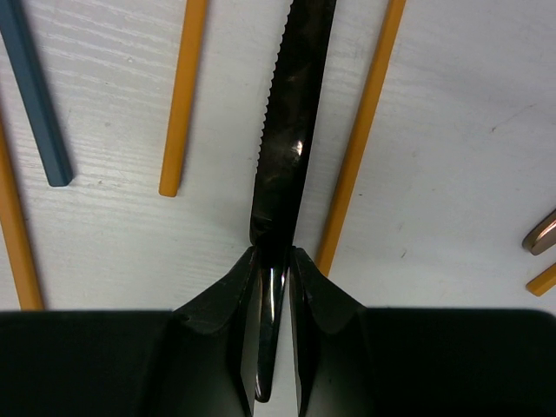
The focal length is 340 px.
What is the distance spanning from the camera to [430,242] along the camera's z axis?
166 millimetres

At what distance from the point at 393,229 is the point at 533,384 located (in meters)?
0.13

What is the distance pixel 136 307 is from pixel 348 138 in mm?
120

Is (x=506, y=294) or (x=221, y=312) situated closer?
(x=221, y=312)

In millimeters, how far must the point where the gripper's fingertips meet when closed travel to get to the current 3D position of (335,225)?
29

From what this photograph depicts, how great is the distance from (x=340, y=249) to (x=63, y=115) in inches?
4.84

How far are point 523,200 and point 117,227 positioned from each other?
7.28 inches

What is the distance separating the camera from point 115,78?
114 mm

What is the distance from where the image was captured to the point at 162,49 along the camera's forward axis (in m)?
0.11

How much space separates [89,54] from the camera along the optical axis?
0.11 m

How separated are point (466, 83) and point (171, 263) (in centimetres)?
14.1

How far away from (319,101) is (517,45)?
3.12 inches

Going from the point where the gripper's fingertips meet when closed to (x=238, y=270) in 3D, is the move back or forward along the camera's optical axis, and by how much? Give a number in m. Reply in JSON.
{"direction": "back", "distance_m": 0.038}

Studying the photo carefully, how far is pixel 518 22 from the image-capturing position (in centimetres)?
12.5

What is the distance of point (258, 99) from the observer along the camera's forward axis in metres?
0.12

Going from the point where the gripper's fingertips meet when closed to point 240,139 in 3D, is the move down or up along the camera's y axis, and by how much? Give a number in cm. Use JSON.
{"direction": "up", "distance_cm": 4.6}

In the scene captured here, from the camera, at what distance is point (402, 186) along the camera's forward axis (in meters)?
0.15

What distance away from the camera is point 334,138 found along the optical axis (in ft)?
0.44

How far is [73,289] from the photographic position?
5.79 inches

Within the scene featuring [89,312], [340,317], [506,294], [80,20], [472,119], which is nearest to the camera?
[89,312]

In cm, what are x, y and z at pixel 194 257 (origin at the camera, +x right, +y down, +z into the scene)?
(-3.5, 2.2, 14.9)

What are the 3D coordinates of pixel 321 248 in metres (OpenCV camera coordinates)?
(0.021, 0.019, 0.155)

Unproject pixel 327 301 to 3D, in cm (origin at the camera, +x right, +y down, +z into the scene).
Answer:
(1.3, 2.3, 8.5)

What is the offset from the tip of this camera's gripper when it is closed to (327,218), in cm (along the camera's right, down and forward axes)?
(2.3, -1.6, 0.2)

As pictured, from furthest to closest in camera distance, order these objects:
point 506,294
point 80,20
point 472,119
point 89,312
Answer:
point 506,294 → point 472,119 → point 80,20 → point 89,312

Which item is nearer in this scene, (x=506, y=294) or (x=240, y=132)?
(x=240, y=132)
